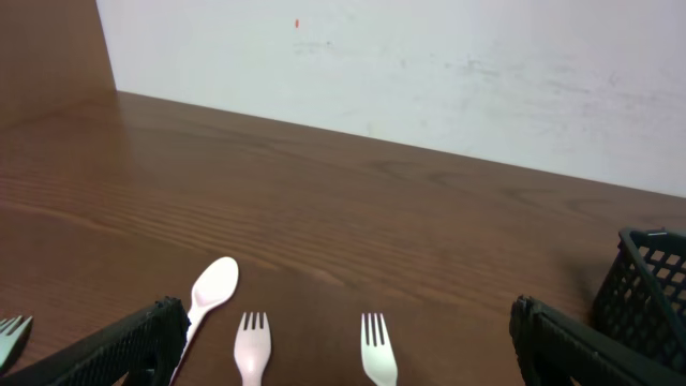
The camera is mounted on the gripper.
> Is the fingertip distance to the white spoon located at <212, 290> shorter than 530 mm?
Yes.
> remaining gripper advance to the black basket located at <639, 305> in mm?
127 mm.
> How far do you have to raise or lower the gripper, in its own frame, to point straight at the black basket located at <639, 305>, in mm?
Down by 118 mm.
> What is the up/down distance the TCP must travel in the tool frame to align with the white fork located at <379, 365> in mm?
Down by 154 mm.
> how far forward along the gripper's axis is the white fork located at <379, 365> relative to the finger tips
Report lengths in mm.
104 mm.
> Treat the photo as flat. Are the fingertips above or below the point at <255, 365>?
Above.
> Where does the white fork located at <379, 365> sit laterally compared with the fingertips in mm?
Right by 26 mm.
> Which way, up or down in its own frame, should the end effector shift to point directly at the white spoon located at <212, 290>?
Down.
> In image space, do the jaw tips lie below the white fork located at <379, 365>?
No.
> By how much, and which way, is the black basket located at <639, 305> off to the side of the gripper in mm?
Right by 222 mm.
